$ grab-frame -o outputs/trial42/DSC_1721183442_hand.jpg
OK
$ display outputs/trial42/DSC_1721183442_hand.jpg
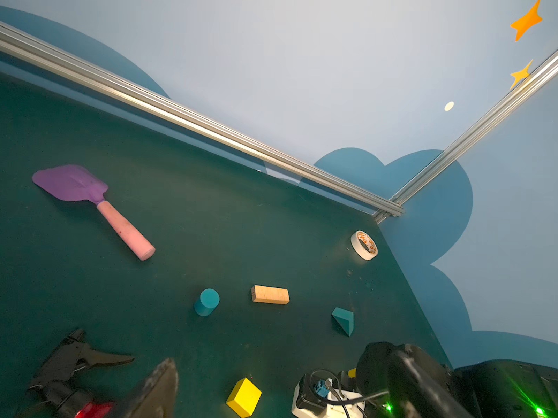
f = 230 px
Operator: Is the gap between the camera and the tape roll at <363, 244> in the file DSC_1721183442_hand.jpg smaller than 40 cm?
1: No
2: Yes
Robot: 1: No
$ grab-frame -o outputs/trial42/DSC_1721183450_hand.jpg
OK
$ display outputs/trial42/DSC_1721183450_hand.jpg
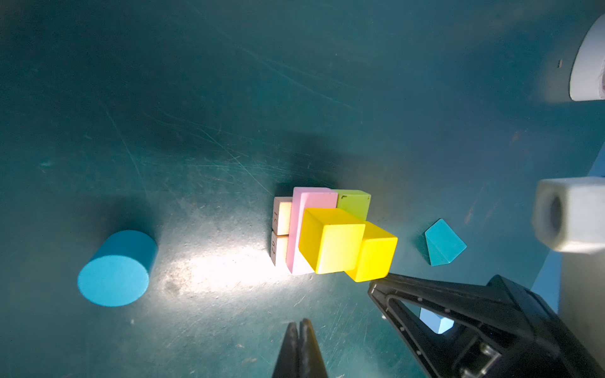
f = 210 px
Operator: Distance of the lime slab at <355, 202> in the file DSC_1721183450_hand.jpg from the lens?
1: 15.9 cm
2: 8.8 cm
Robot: 1: 15.9 cm
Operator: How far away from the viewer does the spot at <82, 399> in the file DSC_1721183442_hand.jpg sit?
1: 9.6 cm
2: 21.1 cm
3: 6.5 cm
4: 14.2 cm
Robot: 2: 21.1 cm
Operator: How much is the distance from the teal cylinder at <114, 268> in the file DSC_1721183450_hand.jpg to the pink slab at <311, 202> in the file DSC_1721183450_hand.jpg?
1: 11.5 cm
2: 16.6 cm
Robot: 1: 11.5 cm
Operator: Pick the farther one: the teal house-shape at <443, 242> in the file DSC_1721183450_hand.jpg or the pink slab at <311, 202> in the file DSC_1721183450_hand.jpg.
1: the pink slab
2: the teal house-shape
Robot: 2: the teal house-shape
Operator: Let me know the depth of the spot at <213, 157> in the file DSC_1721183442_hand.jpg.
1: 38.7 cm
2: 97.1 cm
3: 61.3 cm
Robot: 3: 61.3 cm
